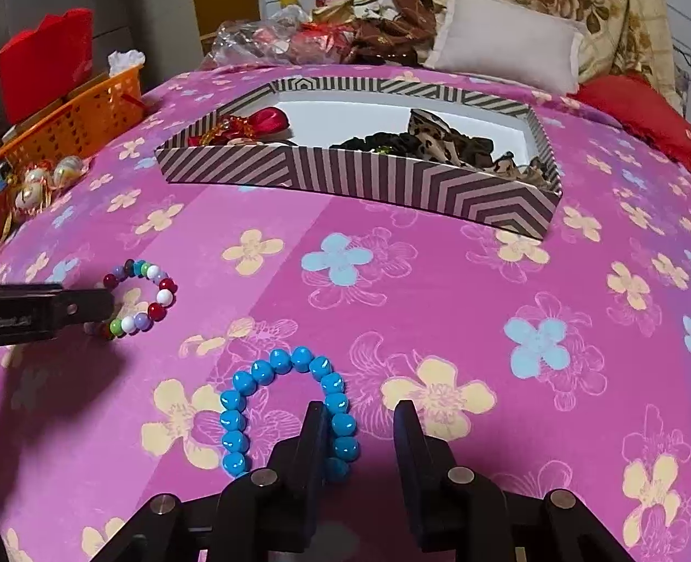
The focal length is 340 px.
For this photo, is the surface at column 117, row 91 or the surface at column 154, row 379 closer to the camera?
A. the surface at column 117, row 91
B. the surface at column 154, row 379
B

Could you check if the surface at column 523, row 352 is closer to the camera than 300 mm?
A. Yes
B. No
A

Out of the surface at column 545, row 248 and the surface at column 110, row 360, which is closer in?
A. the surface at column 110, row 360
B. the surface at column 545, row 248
A

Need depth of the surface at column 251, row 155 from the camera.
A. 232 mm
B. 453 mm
A

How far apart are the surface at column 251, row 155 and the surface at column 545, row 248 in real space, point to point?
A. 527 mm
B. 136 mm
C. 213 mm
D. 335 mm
C

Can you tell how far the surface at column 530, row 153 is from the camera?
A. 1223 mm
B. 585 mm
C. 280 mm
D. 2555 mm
C

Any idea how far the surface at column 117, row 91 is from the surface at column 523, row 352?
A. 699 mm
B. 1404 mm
A

